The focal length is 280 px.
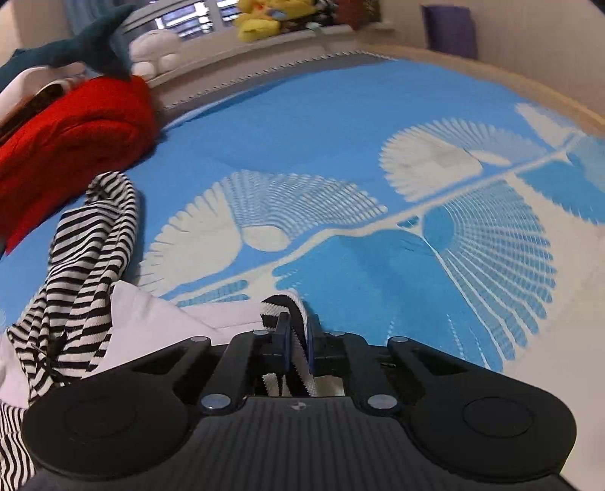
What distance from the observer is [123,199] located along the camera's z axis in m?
0.381

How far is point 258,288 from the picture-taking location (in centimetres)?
23.0

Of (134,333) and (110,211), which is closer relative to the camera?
(134,333)

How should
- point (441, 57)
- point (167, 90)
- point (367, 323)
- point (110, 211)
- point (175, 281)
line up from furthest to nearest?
point (167, 90)
point (441, 57)
point (110, 211)
point (175, 281)
point (367, 323)

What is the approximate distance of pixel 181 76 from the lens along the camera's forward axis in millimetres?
832

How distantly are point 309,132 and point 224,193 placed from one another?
7.11 inches

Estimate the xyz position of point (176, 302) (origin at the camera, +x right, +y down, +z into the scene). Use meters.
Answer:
(-0.112, 0.047, 0.239)

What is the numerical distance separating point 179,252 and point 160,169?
291mm

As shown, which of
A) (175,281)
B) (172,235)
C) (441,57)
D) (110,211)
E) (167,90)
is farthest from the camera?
(167,90)

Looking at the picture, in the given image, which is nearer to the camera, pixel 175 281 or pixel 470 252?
pixel 470 252

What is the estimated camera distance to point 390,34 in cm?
92.1

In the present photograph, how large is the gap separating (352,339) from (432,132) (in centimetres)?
37.5

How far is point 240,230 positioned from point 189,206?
0.373 ft

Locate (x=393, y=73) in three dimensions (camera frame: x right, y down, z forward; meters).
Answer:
(0.249, -0.477, 0.622)

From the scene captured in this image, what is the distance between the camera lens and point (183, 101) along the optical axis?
0.880 m

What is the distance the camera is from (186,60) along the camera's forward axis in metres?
0.892

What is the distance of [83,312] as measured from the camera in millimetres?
237

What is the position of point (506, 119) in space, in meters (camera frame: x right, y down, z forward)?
(0.358, -0.229, 0.353)

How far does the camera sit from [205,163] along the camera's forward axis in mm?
438

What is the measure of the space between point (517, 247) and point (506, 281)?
0.043 m

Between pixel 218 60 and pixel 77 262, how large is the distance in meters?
0.920

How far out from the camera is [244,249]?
0.266 meters

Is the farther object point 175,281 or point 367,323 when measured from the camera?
point 175,281
